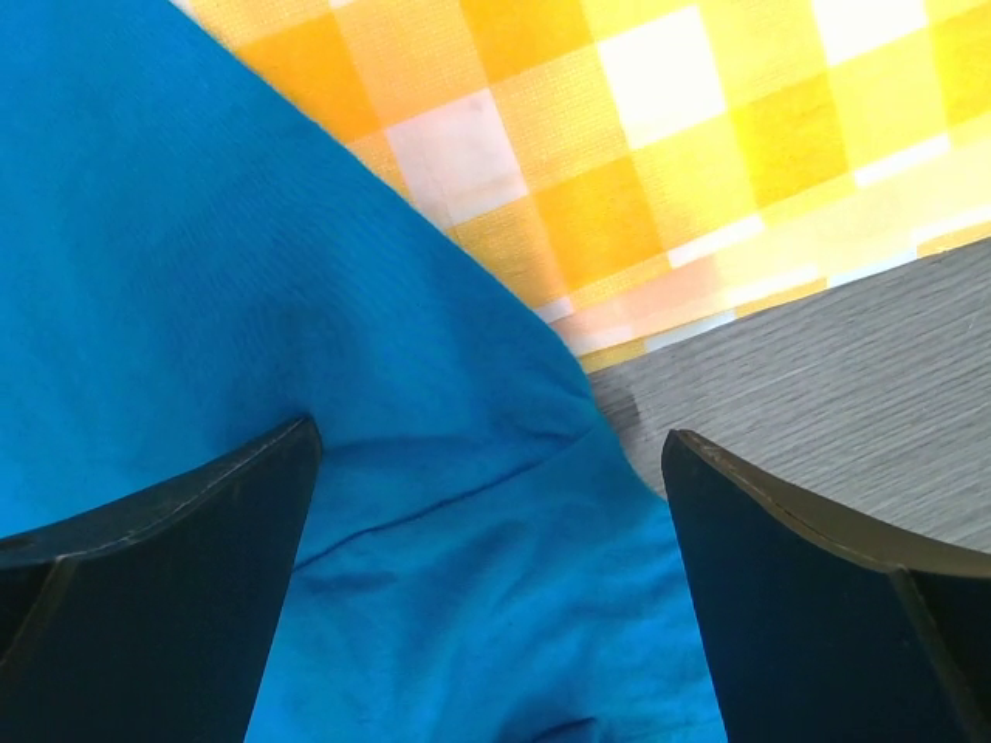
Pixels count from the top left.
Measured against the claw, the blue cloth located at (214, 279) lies left.
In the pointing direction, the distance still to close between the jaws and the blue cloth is 2 centimetres.
